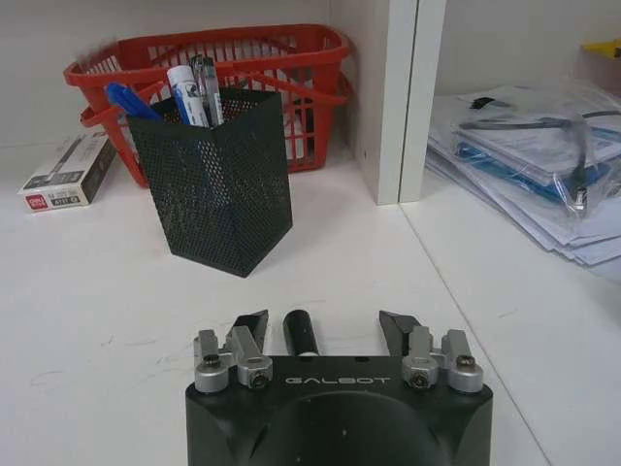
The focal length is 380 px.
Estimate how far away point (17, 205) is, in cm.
36.2
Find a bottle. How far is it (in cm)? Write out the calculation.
Location: (181, 82)
Opposite edges: (177, 101), (199, 94)
Span in the image = √((199 − 177)² + (101 − 94)²) = 23 px
Actual span ≈ 1.5 cm
Depth = focal length × actual span / span in the image = 380 × 1.5 / 23 = 24.8 cm
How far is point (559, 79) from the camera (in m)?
0.51
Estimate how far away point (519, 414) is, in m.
0.18
